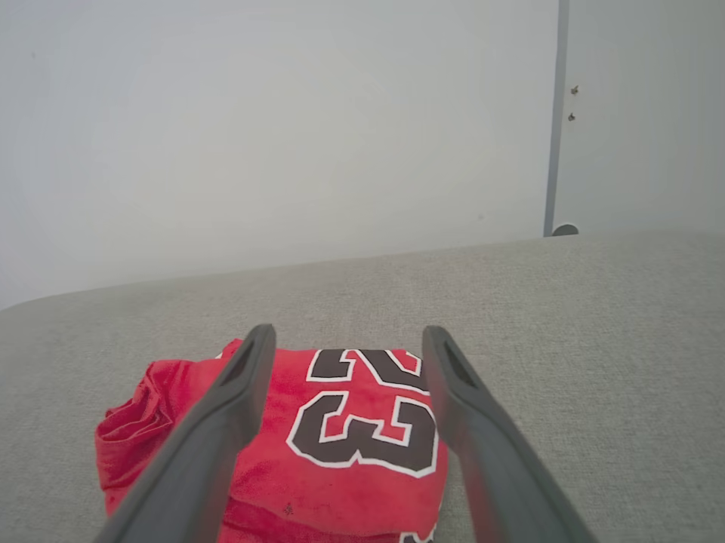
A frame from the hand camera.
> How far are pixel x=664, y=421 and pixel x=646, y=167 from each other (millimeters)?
Roughly 551 mm
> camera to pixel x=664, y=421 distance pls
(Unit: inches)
Roughly 8.6 in
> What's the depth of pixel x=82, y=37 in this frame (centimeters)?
Roughly 52.4 cm
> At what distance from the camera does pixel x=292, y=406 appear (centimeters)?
Roughly 22.2 cm
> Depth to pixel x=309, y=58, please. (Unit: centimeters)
Roughly 53.6 cm
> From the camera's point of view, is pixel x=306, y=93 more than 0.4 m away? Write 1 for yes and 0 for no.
1
